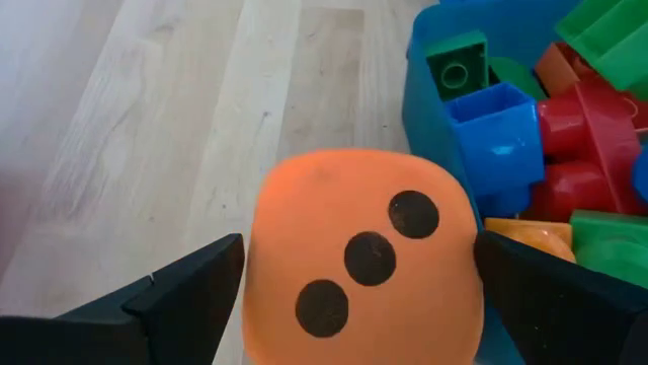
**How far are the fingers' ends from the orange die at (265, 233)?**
3.0 cm

